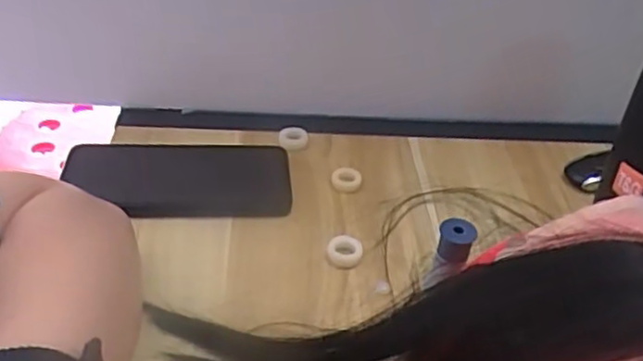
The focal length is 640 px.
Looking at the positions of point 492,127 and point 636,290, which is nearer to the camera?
point 636,290

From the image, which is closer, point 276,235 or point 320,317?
point 320,317

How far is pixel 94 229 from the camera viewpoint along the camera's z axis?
34.6cm

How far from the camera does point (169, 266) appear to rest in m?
0.412

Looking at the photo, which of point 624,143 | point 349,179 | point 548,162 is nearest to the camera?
point 624,143

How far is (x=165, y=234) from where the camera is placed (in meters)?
0.437

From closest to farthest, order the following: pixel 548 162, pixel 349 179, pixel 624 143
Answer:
pixel 624 143 < pixel 349 179 < pixel 548 162

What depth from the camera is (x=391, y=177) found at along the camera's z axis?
1.644 ft

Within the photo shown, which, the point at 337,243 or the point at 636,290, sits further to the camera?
the point at 337,243

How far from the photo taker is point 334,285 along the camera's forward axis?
406mm

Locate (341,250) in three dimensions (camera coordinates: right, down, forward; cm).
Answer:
(1.3, 4.6, 42.6)

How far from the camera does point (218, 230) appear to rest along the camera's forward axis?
447 millimetres

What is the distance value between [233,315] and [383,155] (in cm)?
20.5

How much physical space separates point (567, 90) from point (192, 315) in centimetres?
36.6

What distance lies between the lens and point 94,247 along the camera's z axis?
0.344m

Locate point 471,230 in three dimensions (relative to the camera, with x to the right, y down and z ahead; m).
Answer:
(0.088, 0.029, 0.378)

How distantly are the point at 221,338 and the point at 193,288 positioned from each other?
0.044 meters

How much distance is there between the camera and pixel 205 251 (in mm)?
428

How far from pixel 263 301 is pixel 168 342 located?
0.061m

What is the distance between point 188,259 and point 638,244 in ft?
0.879

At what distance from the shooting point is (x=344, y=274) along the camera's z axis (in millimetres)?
416

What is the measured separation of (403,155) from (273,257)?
6.07 inches

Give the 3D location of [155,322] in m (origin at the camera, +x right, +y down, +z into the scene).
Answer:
(-0.096, 0.082, 0.373)
